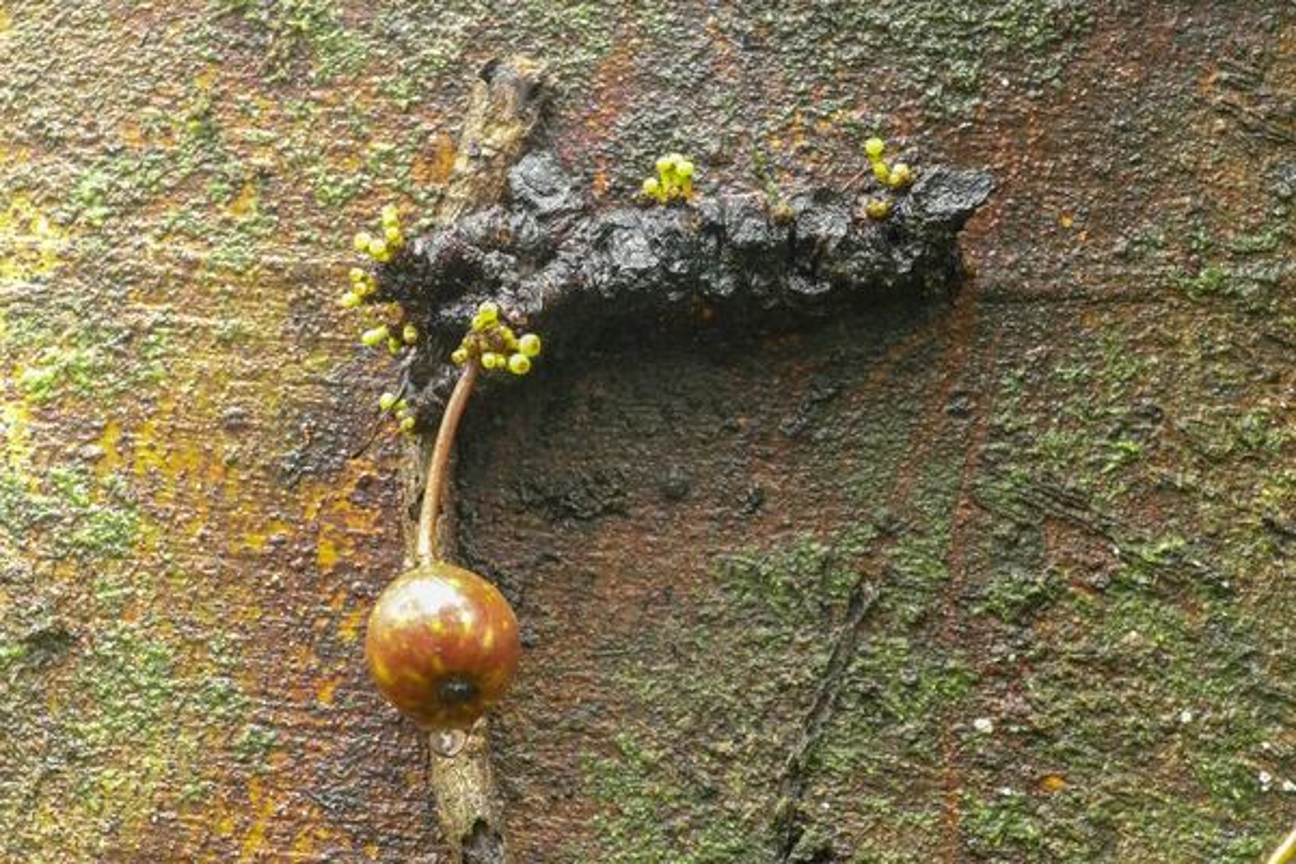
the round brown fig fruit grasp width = 1.2 in
